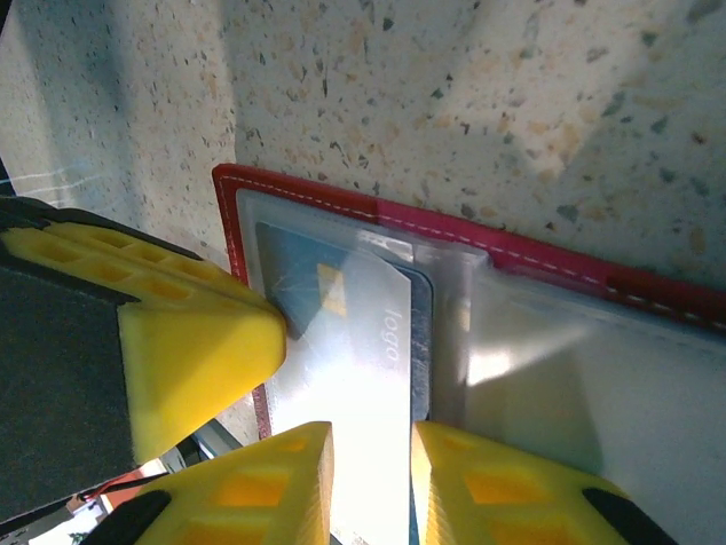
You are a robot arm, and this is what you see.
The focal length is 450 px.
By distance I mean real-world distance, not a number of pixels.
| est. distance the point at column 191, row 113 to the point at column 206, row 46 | 23 mm |
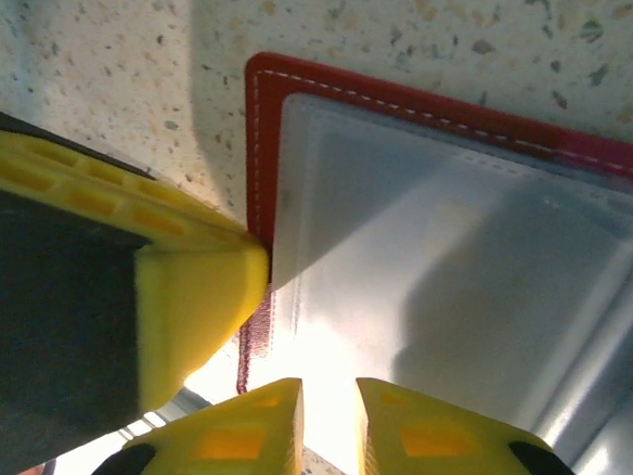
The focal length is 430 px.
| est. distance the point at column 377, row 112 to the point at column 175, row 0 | 53 mm |
